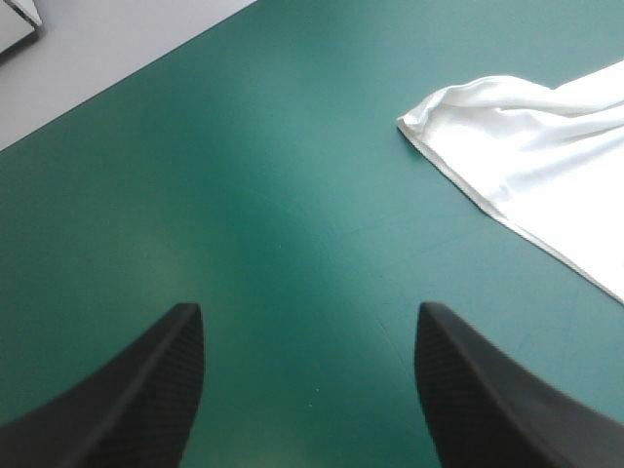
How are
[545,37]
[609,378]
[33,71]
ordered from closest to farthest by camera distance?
[609,378], [545,37], [33,71]

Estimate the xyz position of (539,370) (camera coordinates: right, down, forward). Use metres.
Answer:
(0.171, 0.118, 0.359)

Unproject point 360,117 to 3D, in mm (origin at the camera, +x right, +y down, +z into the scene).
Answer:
(52, -92, 480)

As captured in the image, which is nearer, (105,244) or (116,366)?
(116,366)

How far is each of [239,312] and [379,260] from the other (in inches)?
5.36

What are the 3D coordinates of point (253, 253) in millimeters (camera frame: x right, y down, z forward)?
(-53, 41, 459)

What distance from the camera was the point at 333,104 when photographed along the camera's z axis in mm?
495

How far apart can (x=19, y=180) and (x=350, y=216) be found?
40.4 cm

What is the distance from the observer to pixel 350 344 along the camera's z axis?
403 millimetres

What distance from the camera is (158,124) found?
55.0 centimetres

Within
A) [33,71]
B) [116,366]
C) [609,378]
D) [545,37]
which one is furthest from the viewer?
[33,71]

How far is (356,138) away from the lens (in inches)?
18.62

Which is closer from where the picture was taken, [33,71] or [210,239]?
[210,239]

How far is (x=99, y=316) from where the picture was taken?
1.574 feet

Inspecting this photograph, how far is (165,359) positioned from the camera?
0.092 meters

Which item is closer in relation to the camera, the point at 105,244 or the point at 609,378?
the point at 609,378

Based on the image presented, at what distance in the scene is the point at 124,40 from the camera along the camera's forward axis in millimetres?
1850

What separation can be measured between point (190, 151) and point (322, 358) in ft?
0.860

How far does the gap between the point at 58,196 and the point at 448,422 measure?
0.553m

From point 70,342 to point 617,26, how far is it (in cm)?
59.4

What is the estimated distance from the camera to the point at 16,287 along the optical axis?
52.1 cm

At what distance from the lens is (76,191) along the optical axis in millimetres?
546

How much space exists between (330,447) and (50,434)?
354mm
